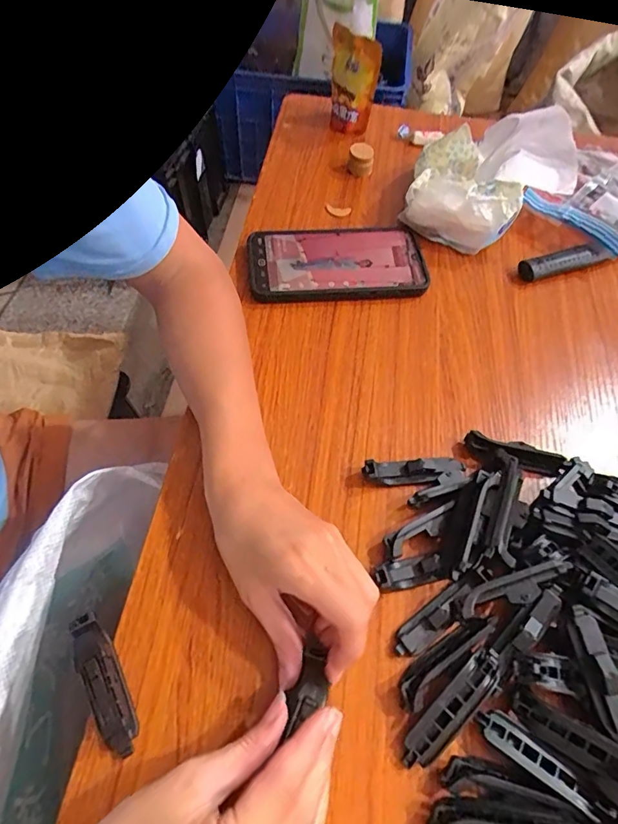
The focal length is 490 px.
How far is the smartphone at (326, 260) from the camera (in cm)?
45.4
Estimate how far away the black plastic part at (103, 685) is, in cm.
26.7
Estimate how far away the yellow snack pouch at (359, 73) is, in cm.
55.4
